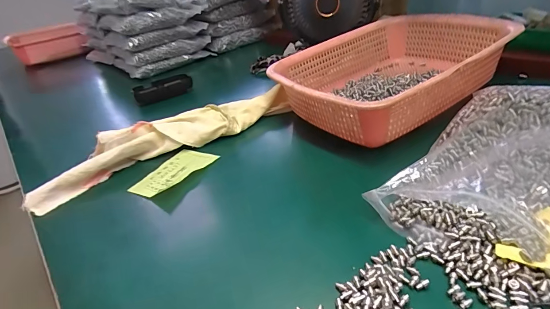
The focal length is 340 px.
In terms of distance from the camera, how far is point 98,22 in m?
0.873

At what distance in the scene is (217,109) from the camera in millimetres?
504

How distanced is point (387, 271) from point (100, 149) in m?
0.381

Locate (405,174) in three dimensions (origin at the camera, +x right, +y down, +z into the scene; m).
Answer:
(0.118, 0.018, 0.304)

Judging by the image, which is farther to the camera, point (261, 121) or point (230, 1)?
point (230, 1)

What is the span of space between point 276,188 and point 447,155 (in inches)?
7.76

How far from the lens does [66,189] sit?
406 millimetres

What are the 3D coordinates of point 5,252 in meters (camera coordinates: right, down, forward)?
(-1.668, 0.609, 2.072)

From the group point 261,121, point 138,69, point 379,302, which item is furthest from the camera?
point 138,69

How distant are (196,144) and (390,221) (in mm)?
278

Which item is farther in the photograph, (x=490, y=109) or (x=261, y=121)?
(x=261, y=121)

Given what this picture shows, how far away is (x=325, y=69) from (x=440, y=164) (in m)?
0.257

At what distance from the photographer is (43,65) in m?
1.131

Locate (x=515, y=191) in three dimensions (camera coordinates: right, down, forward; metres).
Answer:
(0.210, 0.032, 0.293)

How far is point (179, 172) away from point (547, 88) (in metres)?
0.406

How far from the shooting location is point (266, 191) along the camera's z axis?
1.385 feet

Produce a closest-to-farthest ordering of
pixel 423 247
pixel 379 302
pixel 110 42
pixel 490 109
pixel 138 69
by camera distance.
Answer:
1. pixel 379 302
2. pixel 423 247
3. pixel 490 109
4. pixel 138 69
5. pixel 110 42

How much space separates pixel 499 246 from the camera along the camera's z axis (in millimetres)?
241

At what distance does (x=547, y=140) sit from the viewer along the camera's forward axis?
0.999 feet

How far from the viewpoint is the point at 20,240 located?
6.826 ft

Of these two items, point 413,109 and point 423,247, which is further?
point 413,109

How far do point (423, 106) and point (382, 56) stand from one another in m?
0.227

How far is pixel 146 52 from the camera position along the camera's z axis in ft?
2.596
